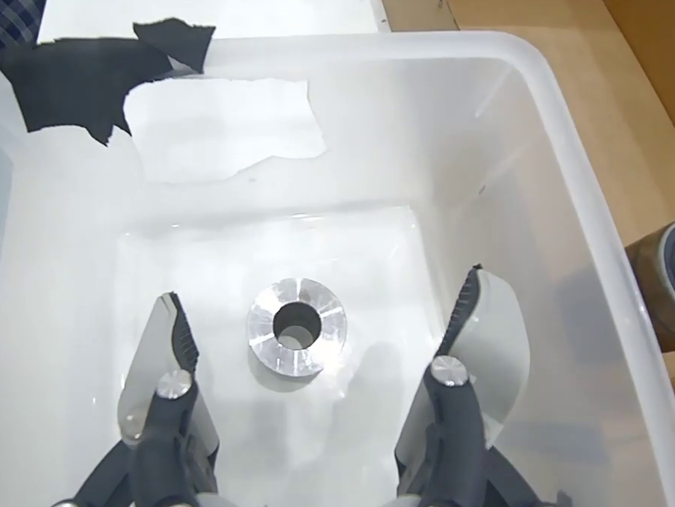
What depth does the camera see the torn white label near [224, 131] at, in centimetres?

about 13.8 centimeters

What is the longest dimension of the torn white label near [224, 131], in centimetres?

about 6.9 centimeters

